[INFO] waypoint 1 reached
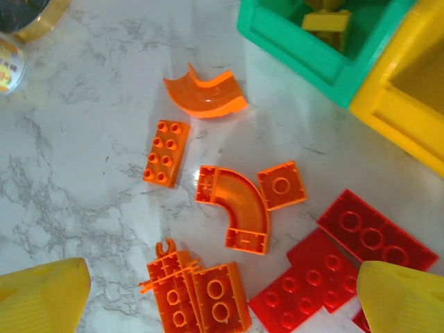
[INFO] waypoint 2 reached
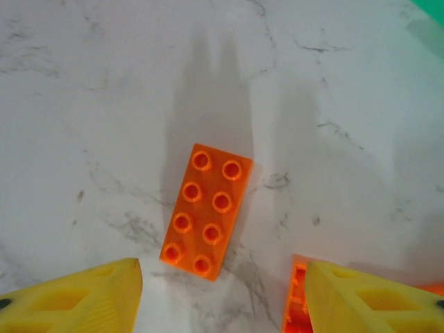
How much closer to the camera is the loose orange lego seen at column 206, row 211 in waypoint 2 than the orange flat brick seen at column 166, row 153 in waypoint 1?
12.6 cm
